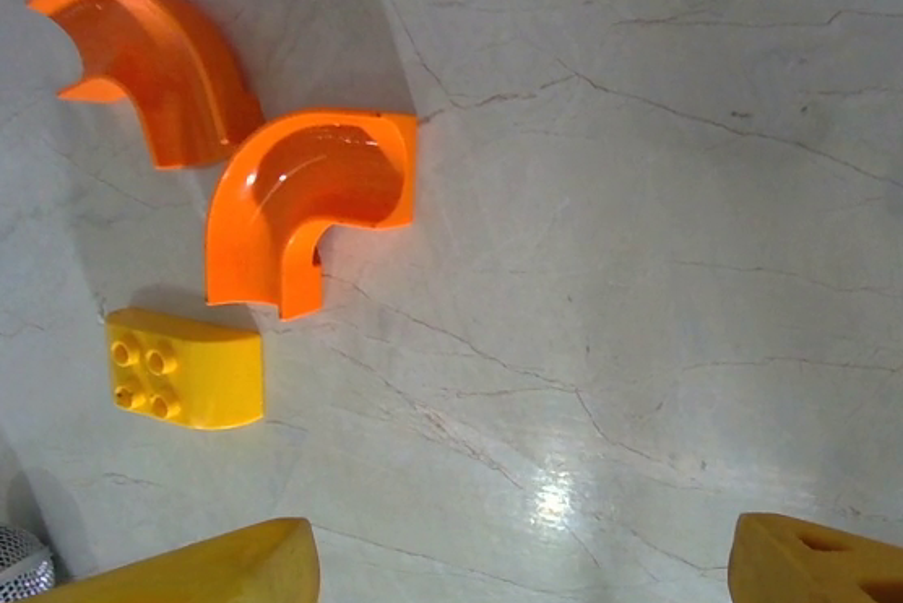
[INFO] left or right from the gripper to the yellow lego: left
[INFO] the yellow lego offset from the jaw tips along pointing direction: 114 mm
